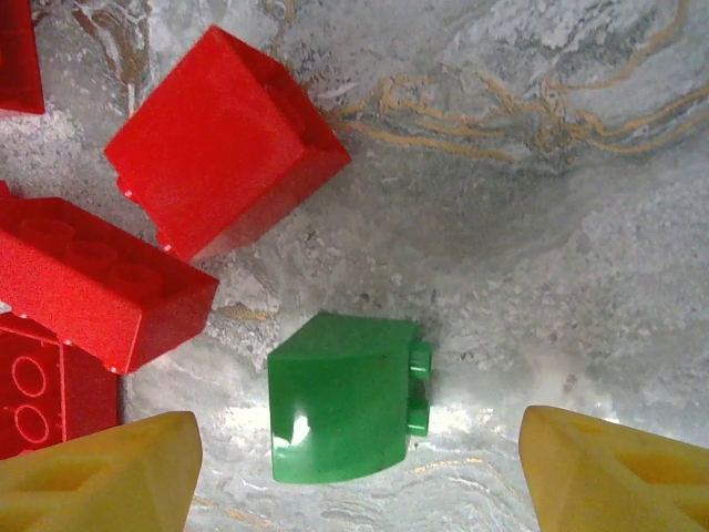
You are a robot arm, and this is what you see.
Operator: How far is the green brick at pixel (343, 411) from where the picture was taken, in centimeters?
Robot: 9.6 centimetres
Operator: How far does the camera sit from pixel (511, 279), in centimeters?
Robot: 10.7 centimetres
Operator: Looking from the camera, how much further away is pixel (214, 308) than pixel (417, 358), in centimeters?
Robot: 2.6 centimetres
Operator: Depth of the marbled table at pixel (554, 222) from the viewer, in centimeters?
Robot: 10.2 centimetres
Operator: What's the camera depth reading for pixel (80, 62), in centimeters?
Robot: 12.8 centimetres
